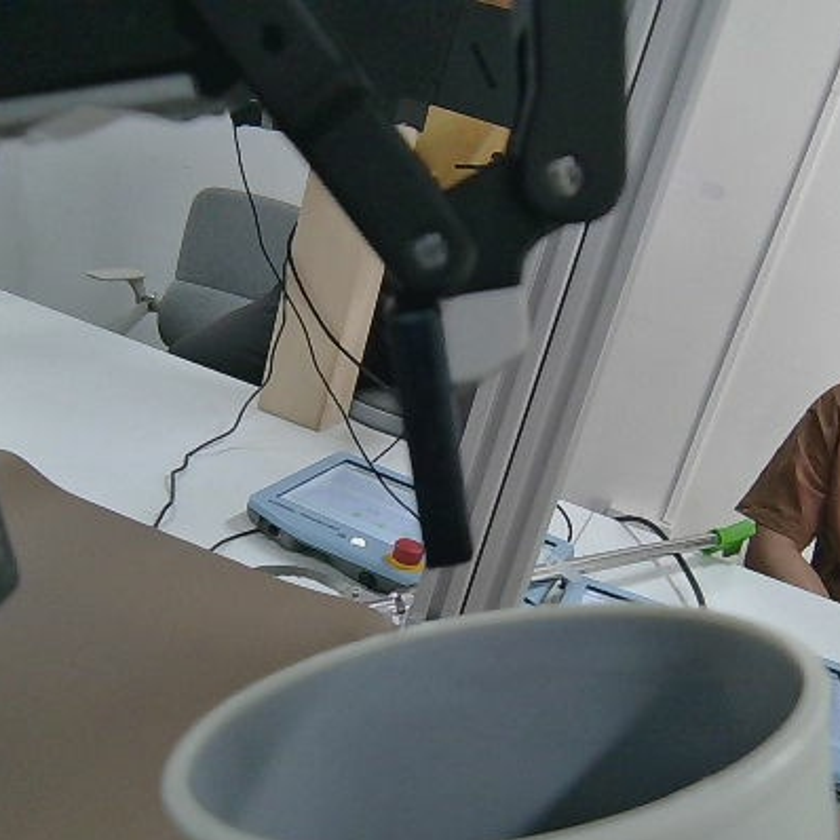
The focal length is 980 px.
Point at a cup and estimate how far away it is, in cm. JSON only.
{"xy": [524, 811], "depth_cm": 16.1}
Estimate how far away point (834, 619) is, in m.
1.189
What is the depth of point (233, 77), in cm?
13.0
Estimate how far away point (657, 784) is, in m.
0.156
